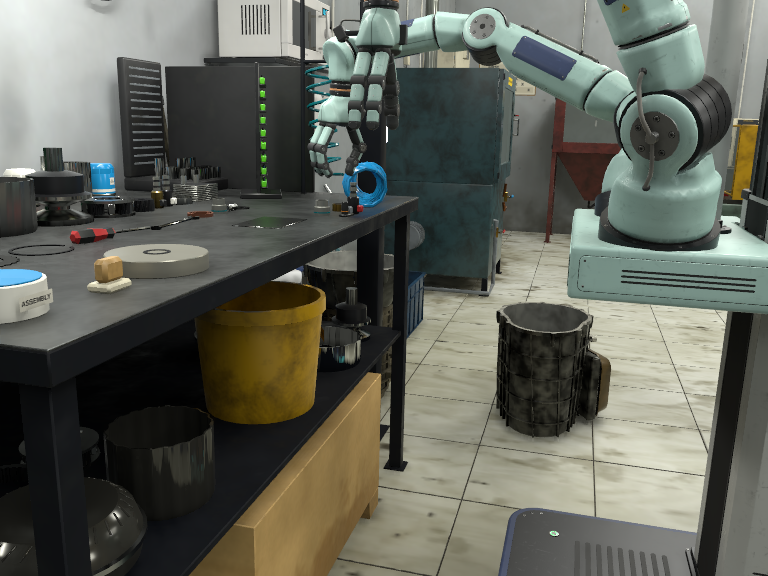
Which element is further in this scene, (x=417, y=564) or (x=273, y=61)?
(x=273, y=61)

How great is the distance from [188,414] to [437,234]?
3.626 meters

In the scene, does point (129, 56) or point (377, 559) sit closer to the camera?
point (377, 559)

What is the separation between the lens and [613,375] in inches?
129.66

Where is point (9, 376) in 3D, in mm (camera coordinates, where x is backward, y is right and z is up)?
(-689, -370, -87)

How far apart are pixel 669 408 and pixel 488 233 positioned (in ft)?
6.673

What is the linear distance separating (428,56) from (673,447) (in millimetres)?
3493

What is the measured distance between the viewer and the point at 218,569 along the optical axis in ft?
4.235

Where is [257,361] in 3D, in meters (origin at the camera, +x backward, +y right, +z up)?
(-1.479, -0.268, -0.156)

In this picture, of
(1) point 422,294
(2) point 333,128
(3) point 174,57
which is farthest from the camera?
(1) point 422,294

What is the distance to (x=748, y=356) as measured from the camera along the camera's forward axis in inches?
45.10

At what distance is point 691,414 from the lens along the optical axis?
2.859 metres

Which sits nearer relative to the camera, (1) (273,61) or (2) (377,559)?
(2) (377,559)

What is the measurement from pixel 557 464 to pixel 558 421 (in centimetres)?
21.7

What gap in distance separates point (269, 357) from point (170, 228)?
1.107ft

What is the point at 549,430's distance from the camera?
2.601 meters

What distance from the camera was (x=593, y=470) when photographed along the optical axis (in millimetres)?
2374

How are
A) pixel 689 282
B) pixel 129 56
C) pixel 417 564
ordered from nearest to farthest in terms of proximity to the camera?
pixel 689 282 < pixel 417 564 < pixel 129 56

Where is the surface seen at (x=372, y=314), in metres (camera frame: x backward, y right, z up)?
(-2.481, -0.041, -0.094)

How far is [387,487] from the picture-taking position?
7.319ft

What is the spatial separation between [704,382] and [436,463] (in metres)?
1.554

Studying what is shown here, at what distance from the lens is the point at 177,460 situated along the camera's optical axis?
1.136 metres

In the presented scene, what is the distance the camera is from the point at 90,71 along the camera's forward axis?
6.782 feet
